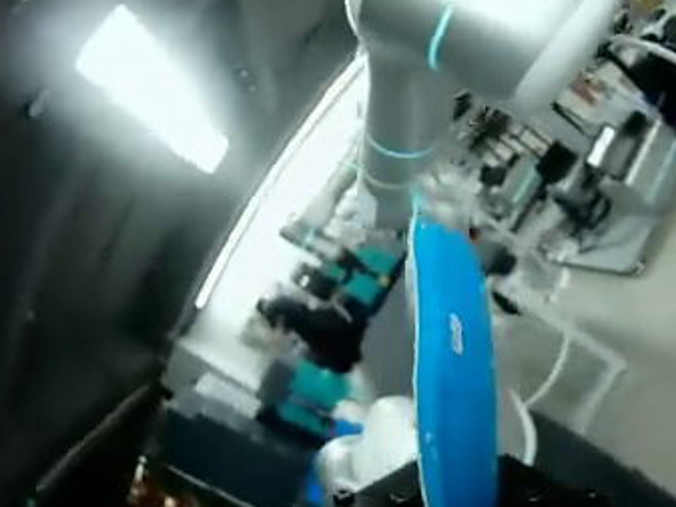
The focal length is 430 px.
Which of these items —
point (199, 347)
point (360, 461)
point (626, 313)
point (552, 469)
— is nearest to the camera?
point (360, 461)

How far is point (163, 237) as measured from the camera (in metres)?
4.876

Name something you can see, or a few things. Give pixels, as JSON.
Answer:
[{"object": "insole", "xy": [456, 413]}]

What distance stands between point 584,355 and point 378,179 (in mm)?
1452

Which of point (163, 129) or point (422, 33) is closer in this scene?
point (422, 33)

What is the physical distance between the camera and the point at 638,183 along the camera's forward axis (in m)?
1.472

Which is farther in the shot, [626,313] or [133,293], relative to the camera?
[133,293]

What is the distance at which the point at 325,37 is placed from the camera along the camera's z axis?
487.4 cm

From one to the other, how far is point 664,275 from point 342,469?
1.600 meters

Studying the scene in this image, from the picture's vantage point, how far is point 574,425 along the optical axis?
1.337 metres

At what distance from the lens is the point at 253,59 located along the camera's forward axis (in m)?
3.843

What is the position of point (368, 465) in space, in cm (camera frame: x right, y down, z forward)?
(1.9, 20.0, 36.9)

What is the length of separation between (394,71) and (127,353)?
5.463 metres

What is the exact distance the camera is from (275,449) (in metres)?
1.725

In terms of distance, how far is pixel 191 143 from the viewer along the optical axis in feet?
8.431

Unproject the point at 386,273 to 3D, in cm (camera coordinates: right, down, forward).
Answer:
(32.4, 13.5, 283.3)

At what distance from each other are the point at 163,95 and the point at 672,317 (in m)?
2.506

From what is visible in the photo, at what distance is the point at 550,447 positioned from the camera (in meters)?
0.551
